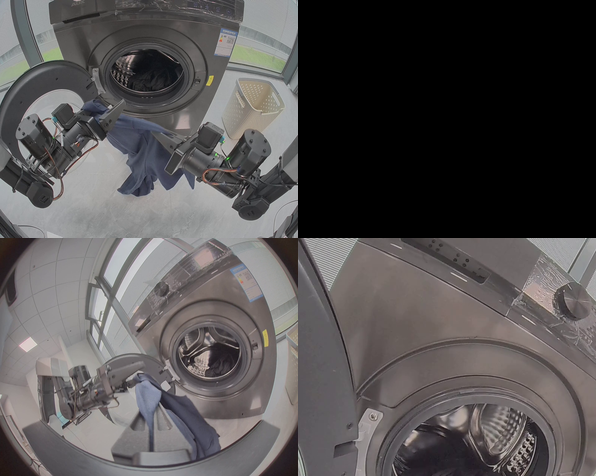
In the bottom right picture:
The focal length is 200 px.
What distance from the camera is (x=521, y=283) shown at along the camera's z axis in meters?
0.25

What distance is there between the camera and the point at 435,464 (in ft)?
1.73

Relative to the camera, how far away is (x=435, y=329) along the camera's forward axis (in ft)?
0.84

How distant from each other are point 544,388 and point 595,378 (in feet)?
0.35

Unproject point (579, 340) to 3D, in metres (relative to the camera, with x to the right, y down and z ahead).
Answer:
(0.199, -0.036, 0.260)

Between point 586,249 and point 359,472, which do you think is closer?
point 359,472

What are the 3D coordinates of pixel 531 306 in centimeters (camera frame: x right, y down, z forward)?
(10.9, -7.3, 25.2)

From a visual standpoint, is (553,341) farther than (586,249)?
No

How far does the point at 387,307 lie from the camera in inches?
9.81

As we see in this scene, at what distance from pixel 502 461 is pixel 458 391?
45.4 cm

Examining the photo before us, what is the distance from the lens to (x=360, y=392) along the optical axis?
0.26 metres

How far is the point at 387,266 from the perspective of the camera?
0.799 ft

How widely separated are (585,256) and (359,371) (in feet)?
4.36

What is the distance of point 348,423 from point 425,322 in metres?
0.14

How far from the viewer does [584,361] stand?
0.27 m

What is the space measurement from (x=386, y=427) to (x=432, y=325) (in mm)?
148

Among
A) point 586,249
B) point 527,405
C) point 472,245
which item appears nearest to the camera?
point 472,245

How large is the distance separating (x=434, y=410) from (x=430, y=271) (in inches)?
6.88

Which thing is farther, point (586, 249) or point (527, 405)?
point (586, 249)

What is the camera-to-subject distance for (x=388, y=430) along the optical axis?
0.881ft

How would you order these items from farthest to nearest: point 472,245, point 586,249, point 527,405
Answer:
point 586,249
point 527,405
point 472,245

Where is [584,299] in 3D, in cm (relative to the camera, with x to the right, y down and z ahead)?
(19.8, -10.0, 25.0)

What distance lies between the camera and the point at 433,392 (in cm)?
27.0
